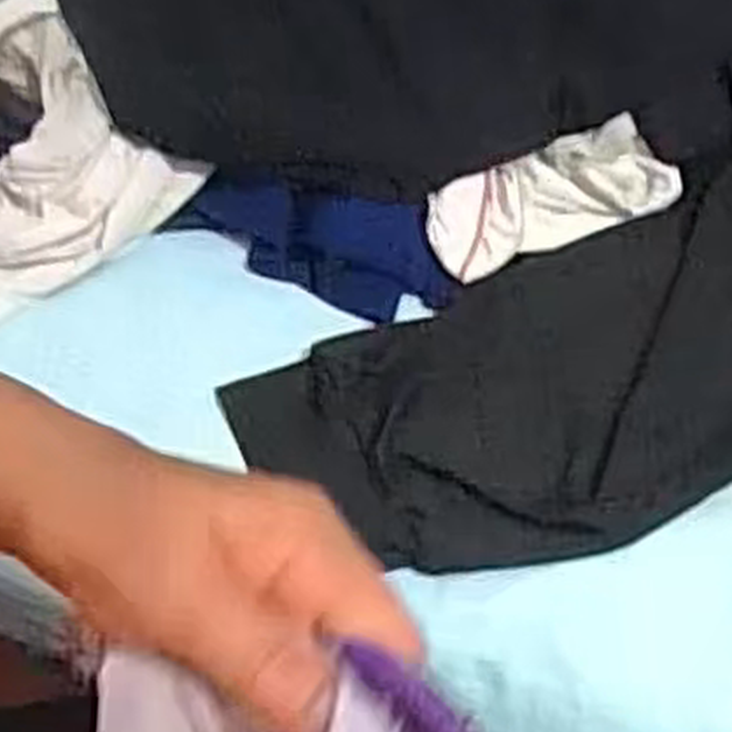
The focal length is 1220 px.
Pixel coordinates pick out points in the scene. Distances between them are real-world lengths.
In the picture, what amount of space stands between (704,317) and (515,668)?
0.717 ft

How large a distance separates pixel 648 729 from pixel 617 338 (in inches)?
7.59

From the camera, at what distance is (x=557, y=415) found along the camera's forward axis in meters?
0.593

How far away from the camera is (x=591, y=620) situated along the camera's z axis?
1.767 ft

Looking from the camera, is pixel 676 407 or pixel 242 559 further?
pixel 676 407

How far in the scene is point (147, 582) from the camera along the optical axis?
0.286 meters

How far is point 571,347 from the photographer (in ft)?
2.026

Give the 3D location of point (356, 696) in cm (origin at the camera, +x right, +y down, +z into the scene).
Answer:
(-0.2, 7.9, 29.1)

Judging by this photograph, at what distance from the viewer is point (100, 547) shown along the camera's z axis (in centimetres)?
29.2

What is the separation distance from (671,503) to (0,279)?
0.339 metres

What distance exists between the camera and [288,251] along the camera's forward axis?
63.3cm

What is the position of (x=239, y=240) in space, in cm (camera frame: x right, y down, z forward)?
(-6.7, -6.6, 64.1)

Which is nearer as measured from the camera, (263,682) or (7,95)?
(263,682)

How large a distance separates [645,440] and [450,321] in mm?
111

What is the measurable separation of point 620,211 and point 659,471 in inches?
5.84

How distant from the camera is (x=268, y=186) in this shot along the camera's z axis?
63.3 cm

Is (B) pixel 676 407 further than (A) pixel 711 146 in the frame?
No

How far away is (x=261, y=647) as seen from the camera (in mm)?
287

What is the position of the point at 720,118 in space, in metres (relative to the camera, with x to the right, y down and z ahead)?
(0.185, -0.130, 0.663)

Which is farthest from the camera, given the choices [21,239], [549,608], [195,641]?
[21,239]

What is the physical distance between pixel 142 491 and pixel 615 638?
0.302 metres

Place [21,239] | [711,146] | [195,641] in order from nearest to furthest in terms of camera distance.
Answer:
1. [195,641]
2. [21,239]
3. [711,146]

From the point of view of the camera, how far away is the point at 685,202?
2.181ft
